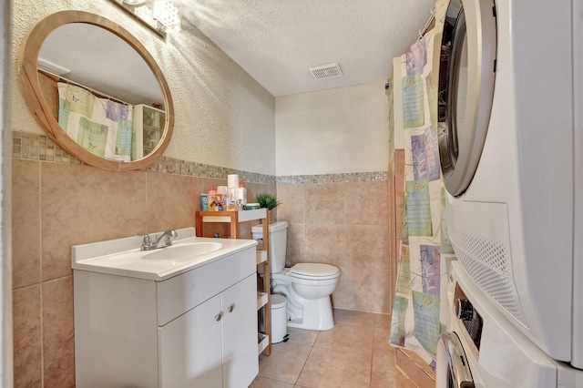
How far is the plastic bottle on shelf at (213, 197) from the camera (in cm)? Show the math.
Endpoints: (212, 183), (213, 211)
Real size ≈ 17.7 cm
Apparent size = √((213 - 212)² + (211 - 183)²) = 28 px
Focal length ≈ 240 px
Depth = focal length · real size / apparent size = 240 · 17.7 / 28 = 151.7 cm
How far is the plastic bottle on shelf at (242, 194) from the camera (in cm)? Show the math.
Endpoints: (242, 179), (242, 209)
Real size ≈ 20.4 cm
Apparent size = 209 - 179 = 30 px
Depth = focal length · real size / apparent size = 240 · 20.4 / 30 = 163.2 cm
